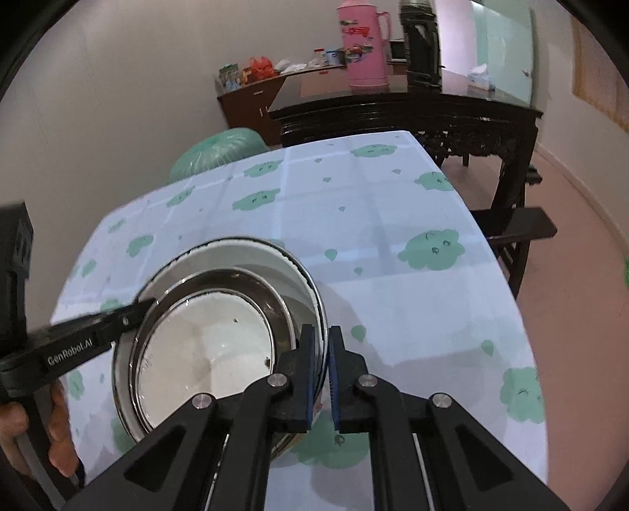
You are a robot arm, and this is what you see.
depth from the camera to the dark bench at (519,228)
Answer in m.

0.571 m.

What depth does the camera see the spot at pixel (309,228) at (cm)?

24.7 cm.

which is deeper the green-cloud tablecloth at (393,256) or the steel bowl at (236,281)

The green-cloud tablecloth.

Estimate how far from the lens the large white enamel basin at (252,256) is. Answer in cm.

15.4 cm.

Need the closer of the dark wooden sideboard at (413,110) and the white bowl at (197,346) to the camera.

The white bowl.

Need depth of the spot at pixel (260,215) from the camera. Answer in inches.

11.0 in.

